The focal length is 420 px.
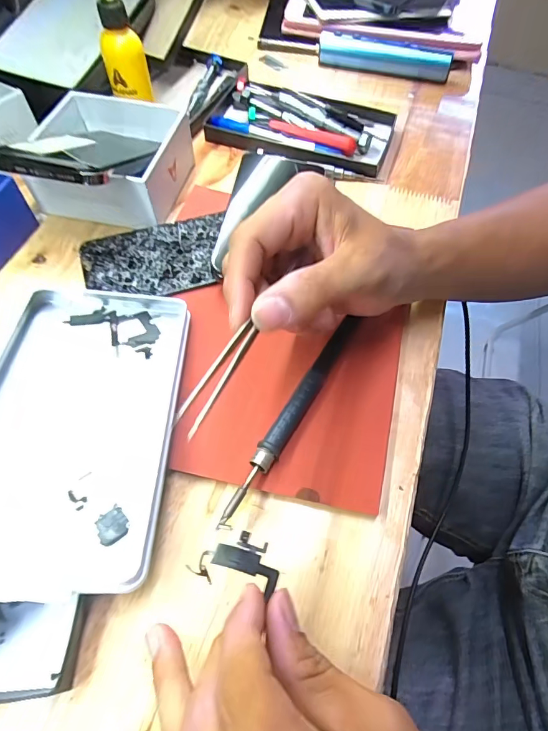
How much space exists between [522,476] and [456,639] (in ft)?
0.54

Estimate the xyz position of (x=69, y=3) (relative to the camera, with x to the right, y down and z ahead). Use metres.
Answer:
(-0.192, -0.342, 0.445)

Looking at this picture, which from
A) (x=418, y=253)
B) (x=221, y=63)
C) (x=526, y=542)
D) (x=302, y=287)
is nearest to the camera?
(x=302, y=287)

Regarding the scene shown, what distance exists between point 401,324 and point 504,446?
193mm

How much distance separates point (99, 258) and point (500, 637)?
0.47 metres

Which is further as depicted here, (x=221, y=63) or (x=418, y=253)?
(x=221, y=63)

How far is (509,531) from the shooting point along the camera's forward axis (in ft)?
1.24

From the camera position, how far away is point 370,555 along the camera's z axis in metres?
0.22

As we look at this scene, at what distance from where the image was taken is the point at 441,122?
46.1 centimetres

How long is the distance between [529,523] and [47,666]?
0.38m

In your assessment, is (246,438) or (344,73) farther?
(344,73)

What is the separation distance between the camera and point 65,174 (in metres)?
0.29

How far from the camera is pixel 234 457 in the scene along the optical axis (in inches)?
9.76

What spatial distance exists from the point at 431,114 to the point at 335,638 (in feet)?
1.71

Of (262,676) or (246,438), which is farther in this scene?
(246,438)

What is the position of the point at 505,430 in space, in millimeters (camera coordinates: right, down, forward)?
(230, 66, 389)

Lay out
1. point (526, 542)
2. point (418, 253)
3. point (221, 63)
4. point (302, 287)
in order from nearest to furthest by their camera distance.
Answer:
point (302, 287) < point (418, 253) < point (526, 542) < point (221, 63)

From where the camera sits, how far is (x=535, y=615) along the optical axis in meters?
0.31

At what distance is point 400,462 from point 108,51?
0.41 metres

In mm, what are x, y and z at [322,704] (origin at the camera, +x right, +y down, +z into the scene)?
(18, 122, 138)

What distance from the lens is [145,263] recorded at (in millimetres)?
326

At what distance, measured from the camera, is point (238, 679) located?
0.12m

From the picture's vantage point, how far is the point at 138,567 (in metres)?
0.19
